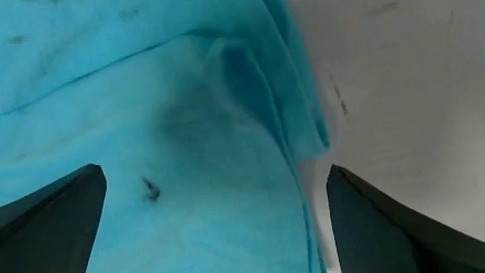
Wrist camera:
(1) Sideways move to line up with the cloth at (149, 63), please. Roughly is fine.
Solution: Just about 0.03 metres left.
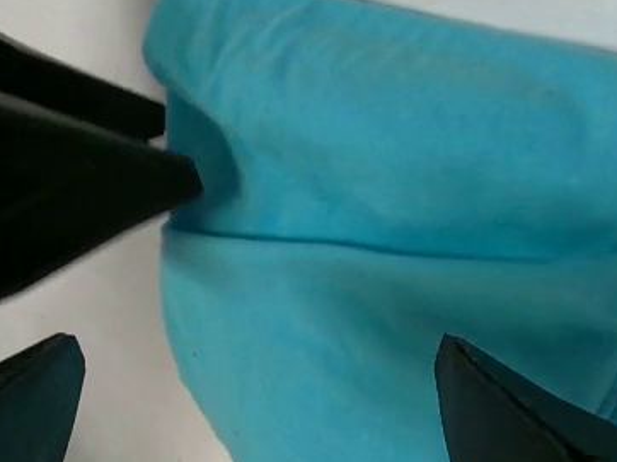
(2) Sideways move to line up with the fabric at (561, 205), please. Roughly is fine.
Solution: Just about 0.07 metres right.
